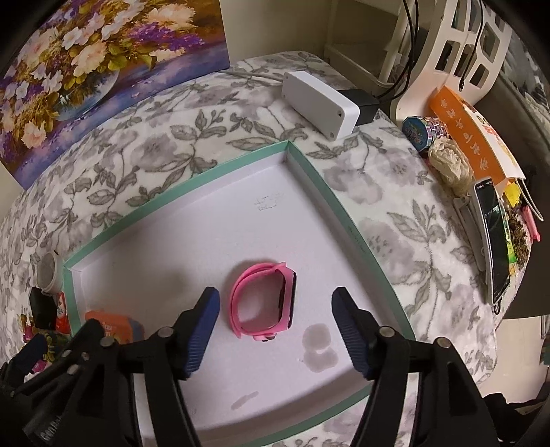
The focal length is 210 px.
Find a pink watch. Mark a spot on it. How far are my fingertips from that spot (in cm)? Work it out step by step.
Where the fingertips would meet: pixel (275, 294), depth ≈ 12.9 cm
Pink watch: pixel (264, 269), depth ≈ 16.5 cm
Ahead = object depth - fingertip depth = 16.5 - 12.9 = 3.6 cm
Right of the fingertips ≈ -0.8 cm
Down from the fingertips ≈ -1.0 cm
Straight-line distance = √(ahead² + right² + down²) = √(3.6² + (-0.8)² + (-1.0)²) = 3.8 cm
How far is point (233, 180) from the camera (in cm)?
20.4
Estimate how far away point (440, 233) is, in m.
0.192
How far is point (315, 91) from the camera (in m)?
0.201
